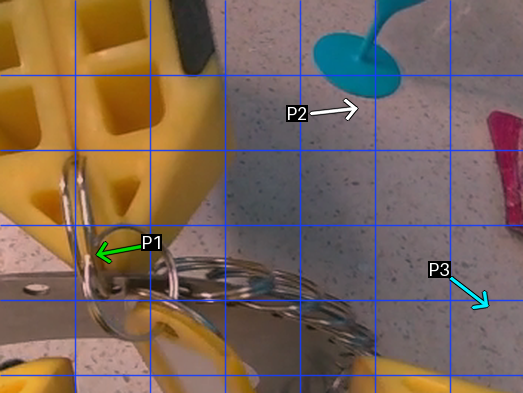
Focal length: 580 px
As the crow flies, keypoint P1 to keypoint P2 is 0.372 m.
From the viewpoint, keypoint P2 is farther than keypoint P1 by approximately 0.352 m.
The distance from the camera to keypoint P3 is 0.367 m.
